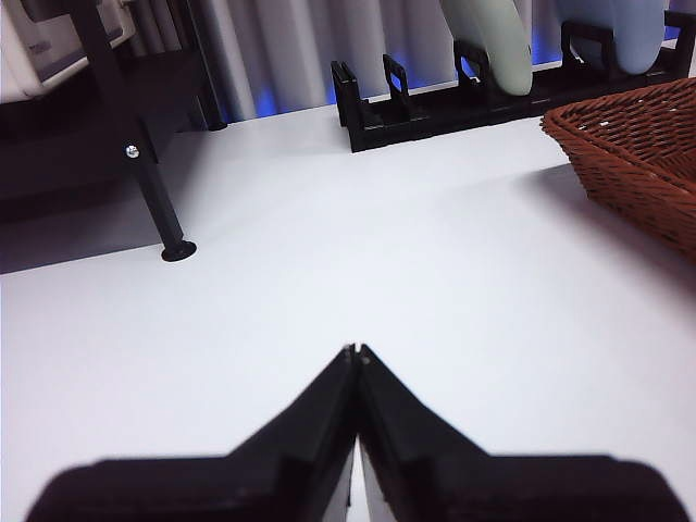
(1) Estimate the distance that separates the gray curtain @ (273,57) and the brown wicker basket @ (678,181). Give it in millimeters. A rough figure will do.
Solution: 575 millimetres.
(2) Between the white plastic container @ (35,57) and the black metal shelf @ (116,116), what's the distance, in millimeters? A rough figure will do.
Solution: 70 millimetres.
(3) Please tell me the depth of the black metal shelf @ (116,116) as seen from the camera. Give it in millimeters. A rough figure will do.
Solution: 346 millimetres.
